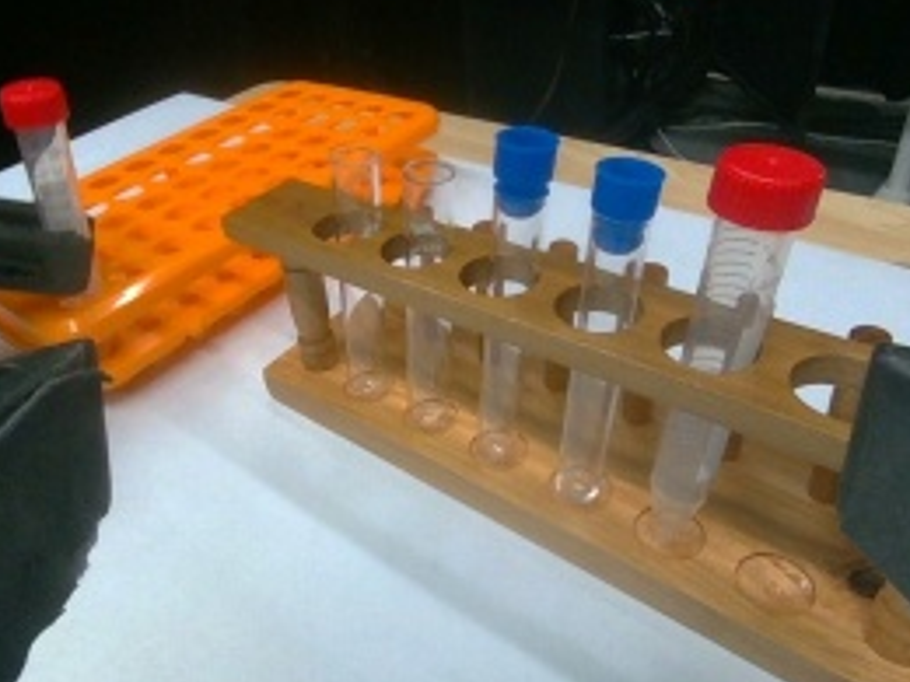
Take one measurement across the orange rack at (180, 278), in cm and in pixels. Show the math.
True size: about 24.4 cm
Endpoints: (7, 342), (395, 99)
Apparent size = sqrt((395 - 7)^2 + (342 - 99)^2) = 458 px
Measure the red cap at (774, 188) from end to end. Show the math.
True size: about 1.9 cm
Endpoints: (717, 174), (815, 199)
Apparent size = sqrt((815 - 717)^2 + (199 - 174)^2) = 101 px
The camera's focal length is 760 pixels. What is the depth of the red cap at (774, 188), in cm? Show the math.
Distance from the camera = focal length * true size / apparent size = 760 * 1.9 / 101 = 14.3 cm
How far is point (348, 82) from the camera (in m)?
1.643
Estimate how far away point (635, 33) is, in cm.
170.6
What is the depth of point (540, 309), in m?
0.200
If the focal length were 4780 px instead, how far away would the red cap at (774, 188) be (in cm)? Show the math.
Distance from the camera = focal length * true size / apparent size = 4780 * 1.9 / 101 = 89.9 cm
